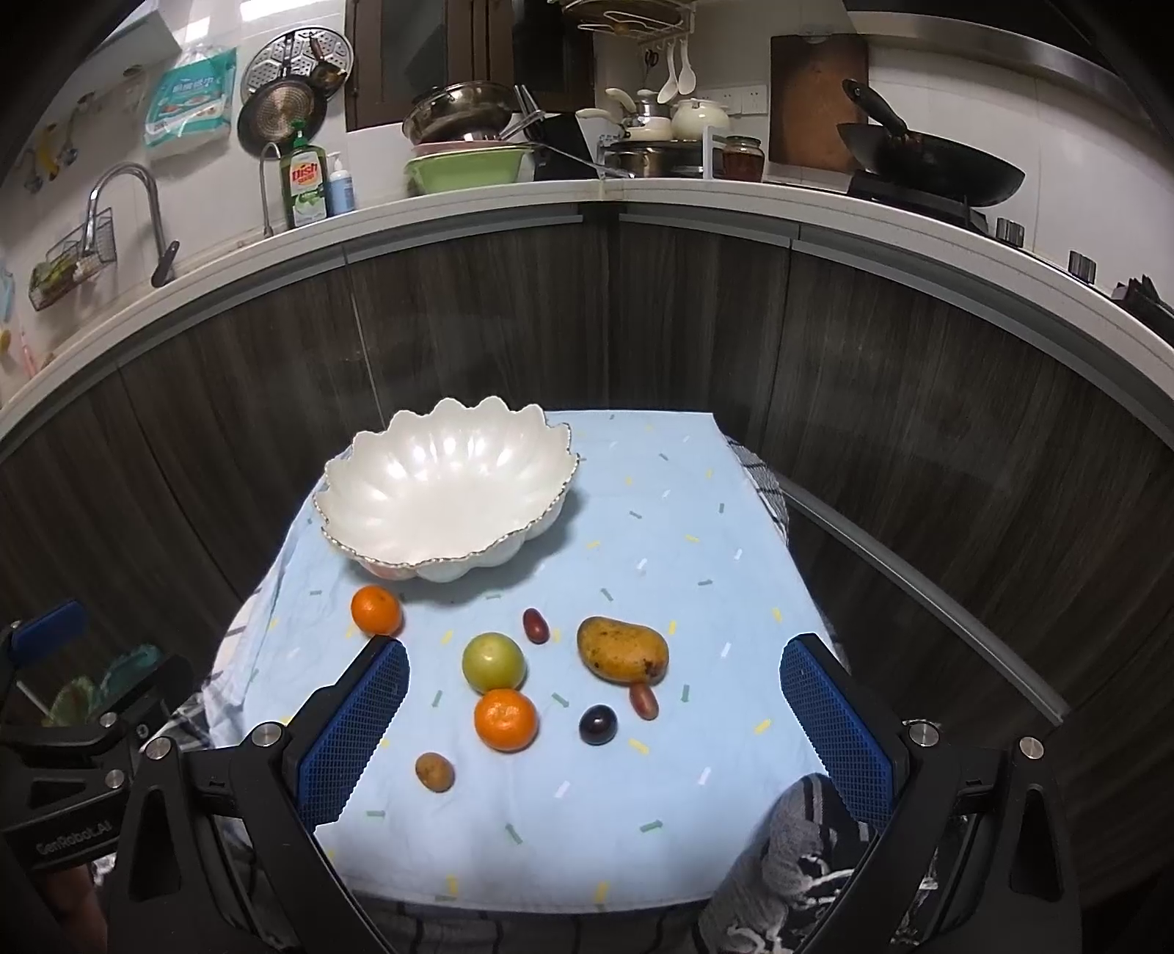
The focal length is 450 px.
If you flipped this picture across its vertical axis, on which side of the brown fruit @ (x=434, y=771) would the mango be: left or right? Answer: left
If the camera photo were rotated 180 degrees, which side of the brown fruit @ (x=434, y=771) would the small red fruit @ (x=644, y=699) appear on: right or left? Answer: left
